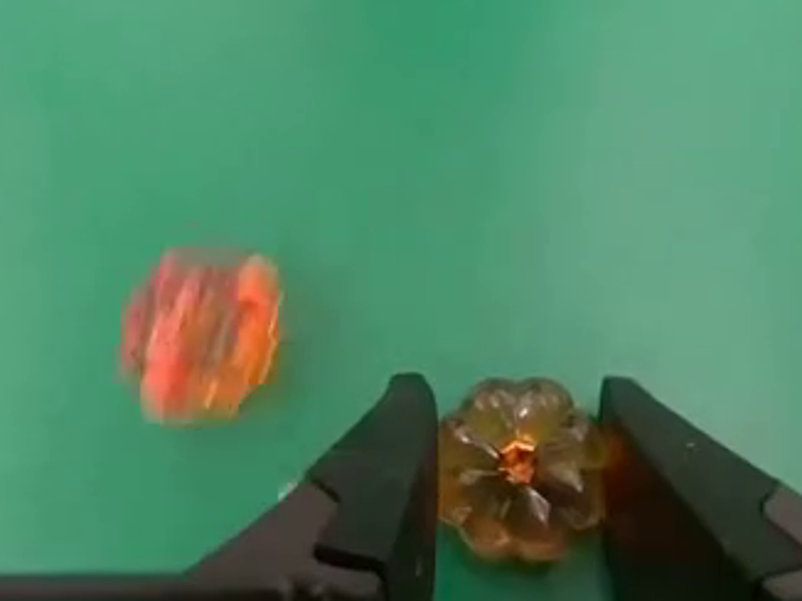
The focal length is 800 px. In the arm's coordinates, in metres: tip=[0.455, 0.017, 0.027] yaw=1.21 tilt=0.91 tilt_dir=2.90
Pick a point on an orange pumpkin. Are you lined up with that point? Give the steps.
Orange pumpkin: pixel (515, 466)
Spot straight below the gripper: (526, 419)
Gap right in the image ≈ -0.002 m
Gap up in the image ≈ -0.007 m
Image right, in the arm's axes = (cos(yaw), sin(yaw)) = (cos(1.21), sin(1.21)) = (0.353, 0.936)
Image up, in the arm's axes = (-sin(yaw), cos(yaw)) = (-0.936, 0.353)
Move = gap right × image right + gap up × image up = -0.002 × (0.353, 0.936) + (-0.007) × (-0.936, 0.353) = (0.006, -0.004) m
New position = tip + move = (0.455, 0.017) + (0.006, -0.004) = (0.461, 0.013) m
Length of the move = √(0.006² + (-0.004)²) = 0.007 m
Lined up (within 0.02 m)? 0.007 < 0.02, so yes
